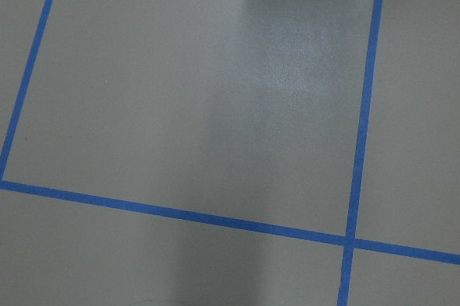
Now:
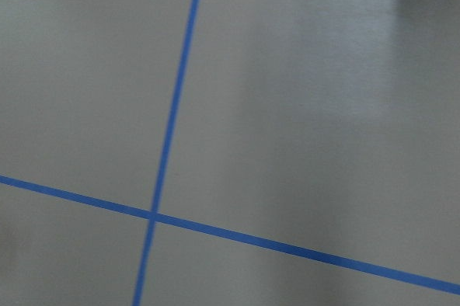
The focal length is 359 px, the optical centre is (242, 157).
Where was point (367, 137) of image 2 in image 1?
[277, 109]
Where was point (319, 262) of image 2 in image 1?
[230, 232]
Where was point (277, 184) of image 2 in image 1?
[190, 155]
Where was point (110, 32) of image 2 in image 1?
[23, 4]
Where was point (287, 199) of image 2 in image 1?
[199, 170]
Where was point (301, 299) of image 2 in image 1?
[212, 270]
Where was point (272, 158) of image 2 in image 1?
[185, 130]
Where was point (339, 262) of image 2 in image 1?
[250, 231]
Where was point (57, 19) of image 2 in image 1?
out of view
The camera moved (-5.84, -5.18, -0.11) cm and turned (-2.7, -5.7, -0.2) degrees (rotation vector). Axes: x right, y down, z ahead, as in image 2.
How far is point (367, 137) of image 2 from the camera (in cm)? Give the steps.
Match in image 1: (277, 109)
Lens distortion: small
With the camera's turn undone = (277, 109) rotated by (2.7, 5.7, 0.2) degrees = (314, 91)
Shift in x = 314 - 367 = -53 px
Pixels from centre = 314 - 242 = 72 px
Depth = (focal length * move right - pixels from centre * move ahead) / shift = (359 * (-5.84) - 72 * (-0.11)) / (-53) = (-2096.56 - (-7.92)) / (-53) = -2088.64 / (-53) = 39.4 cm
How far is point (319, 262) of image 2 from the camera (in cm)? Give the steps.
Match in image 1: (230, 232)
Lens distortion: small
With the camera's turn undone = (230, 232) rotated by (2.7, 5.7, 0.2) degrees = (265, 215)
Shift in x = 265 - 319 = -54 px
Pixels from centre = 265 - 242 = 23 px
Depth = (focal length * move right - pixels from centre * move ahead) / shift = (359 * (-5.84) - 23 * (-0.11)) / (-54) = (-2096.56 - (-2.53)) / (-54) = -2094.03 / (-54) = 38.8 cm
